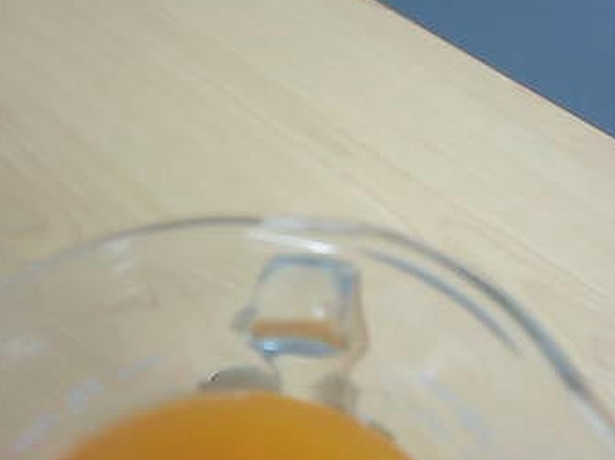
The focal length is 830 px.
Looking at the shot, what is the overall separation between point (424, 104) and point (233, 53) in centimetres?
14.9

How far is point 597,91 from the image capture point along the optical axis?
1761 mm

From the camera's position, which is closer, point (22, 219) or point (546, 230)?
point (22, 219)

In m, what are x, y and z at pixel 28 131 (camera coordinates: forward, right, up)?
(0.524, -0.172, 0.061)

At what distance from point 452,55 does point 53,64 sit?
309mm

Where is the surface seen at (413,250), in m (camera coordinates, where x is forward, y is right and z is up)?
(0.492, 0.064, -0.012)

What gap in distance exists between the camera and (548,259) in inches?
19.79

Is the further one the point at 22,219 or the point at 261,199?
the point at 261,199

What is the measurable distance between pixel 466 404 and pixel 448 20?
169.1cm

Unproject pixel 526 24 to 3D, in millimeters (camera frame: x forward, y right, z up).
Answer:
(1812, 488, 458)

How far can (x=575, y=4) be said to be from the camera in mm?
1704

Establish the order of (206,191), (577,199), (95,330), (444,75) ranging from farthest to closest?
(444,75) → (577,199) → (206,191) → (95,330)

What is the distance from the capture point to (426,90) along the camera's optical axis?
630 millimetres

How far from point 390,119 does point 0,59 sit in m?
0.269

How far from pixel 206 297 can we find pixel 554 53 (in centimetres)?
153.8

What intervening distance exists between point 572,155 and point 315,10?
0.252 meters

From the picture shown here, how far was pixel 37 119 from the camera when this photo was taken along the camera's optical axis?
0.534 metres

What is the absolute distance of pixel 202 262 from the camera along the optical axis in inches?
18.12

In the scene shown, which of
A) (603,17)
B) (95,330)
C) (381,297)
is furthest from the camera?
(603,17)

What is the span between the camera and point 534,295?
477 millimetres

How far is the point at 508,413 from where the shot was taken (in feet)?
1.345

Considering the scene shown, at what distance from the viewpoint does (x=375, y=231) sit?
498mm

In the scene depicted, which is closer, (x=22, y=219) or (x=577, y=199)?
(x=22, y=219)
